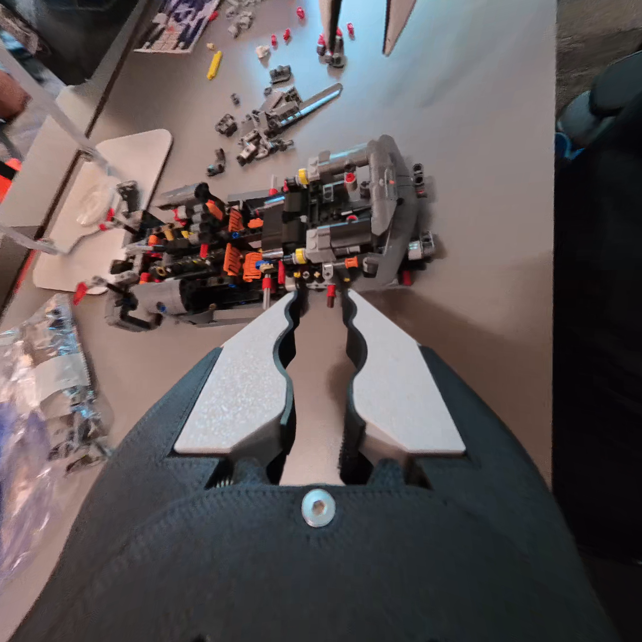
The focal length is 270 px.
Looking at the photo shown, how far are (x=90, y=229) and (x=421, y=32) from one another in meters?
0.411

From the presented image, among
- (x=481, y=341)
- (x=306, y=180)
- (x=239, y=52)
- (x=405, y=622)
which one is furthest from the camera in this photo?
(x=239, y=52)

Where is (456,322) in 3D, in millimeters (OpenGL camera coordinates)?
(87, -1, -172)

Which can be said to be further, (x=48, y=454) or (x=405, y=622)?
(x=48, y=454)

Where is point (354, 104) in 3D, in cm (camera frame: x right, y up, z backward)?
(3.1, 20.4, -25.3)

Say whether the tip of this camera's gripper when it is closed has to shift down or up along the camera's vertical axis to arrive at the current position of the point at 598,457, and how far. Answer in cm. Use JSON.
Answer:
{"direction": "down", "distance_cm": 12.2}

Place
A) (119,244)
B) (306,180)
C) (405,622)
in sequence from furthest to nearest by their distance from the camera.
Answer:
(119,244) > (306,180) > (405,622)

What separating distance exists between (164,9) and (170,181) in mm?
389

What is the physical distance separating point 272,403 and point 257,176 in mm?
263

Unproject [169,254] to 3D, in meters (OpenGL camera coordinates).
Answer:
(-0.136, 0.059, -0.243)

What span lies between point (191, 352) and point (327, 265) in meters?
0.145

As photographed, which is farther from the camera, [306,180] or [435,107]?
[435,107]

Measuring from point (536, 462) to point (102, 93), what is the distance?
2.356ft

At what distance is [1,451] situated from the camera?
0.800 feet

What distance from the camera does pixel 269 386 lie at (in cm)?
7.9

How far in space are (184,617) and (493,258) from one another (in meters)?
0.207

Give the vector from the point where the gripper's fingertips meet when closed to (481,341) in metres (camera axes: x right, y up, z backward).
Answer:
(0.098, -0.028, -0.013)

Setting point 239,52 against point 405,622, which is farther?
point 239,52

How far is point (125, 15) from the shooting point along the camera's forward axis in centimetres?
49.3

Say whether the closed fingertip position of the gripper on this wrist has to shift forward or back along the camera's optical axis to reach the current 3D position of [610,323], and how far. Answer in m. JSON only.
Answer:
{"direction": "forward", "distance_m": 0.023}

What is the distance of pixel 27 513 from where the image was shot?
0.226 m

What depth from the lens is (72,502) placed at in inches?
9.13

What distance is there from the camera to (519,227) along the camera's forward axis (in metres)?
0.175

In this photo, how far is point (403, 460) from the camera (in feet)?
0.204

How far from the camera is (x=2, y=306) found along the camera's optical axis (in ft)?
1.197

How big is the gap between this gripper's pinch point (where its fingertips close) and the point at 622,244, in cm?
19.2

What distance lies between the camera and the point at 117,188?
312mm
